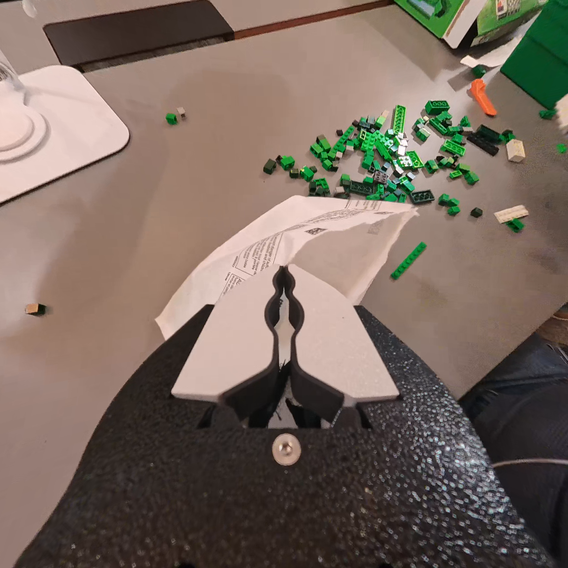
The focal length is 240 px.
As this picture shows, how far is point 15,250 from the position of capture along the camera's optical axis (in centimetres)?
23.6

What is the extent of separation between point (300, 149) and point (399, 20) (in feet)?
1.304

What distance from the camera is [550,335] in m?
1.098

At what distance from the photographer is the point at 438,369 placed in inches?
9.75

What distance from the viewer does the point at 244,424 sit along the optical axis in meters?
0.209

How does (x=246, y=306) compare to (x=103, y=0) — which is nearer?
(x=246, y=306)

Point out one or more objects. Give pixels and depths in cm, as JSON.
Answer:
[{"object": "green box", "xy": [541, 61], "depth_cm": 38.9}, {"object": "white plate", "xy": [510, 212], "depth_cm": 32.4}, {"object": "orange brick separator", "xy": [482, 96], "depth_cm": 39.7}, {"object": "torn white paper bag", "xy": [310, 243], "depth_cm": 15.0}, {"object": "long green plate", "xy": [408, 260], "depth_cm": 28.0}, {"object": "grey table", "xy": [215, 172], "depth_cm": 29.5}]

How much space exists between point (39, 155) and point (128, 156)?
0.092 m

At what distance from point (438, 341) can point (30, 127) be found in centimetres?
51.6

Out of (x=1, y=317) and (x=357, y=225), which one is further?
(x=1, y=317)

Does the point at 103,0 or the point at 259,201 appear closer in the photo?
the point at 259,201

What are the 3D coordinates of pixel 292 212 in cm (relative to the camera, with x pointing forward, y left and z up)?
(25.6, -0.9, 7.6)

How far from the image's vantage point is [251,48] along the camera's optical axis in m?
0.378

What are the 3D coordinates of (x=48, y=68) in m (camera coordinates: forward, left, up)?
(0.311, 0.307, 0.281)

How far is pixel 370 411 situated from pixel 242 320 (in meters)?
0.050

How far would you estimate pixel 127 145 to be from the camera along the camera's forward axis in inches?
11.52

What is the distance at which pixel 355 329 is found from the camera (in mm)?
85

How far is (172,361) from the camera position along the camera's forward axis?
72 mm
